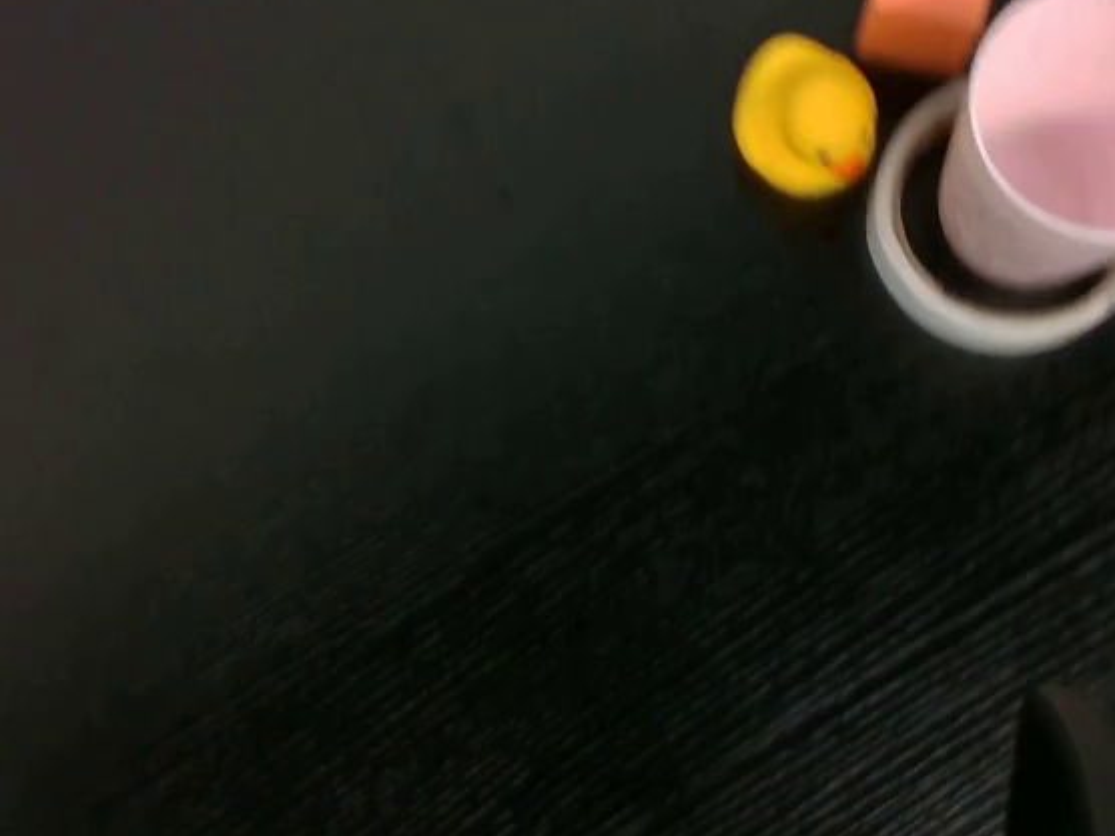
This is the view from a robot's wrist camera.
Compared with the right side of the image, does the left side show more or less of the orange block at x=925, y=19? less
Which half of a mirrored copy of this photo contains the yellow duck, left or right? left
